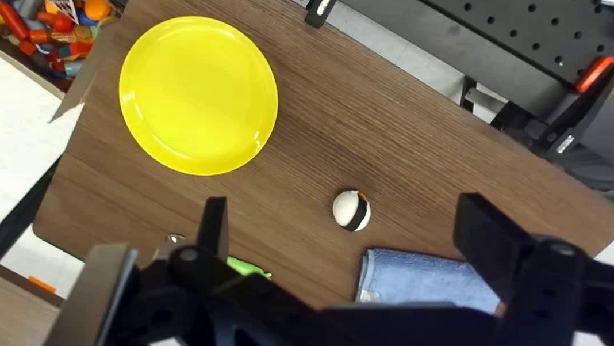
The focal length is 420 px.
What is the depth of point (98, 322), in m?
0.088
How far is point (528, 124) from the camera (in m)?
0.461
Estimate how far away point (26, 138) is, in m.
1.537
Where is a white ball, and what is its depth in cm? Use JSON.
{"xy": [350, 208], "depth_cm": 50.1}
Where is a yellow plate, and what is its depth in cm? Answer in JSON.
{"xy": [197, 81], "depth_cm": 49.8}
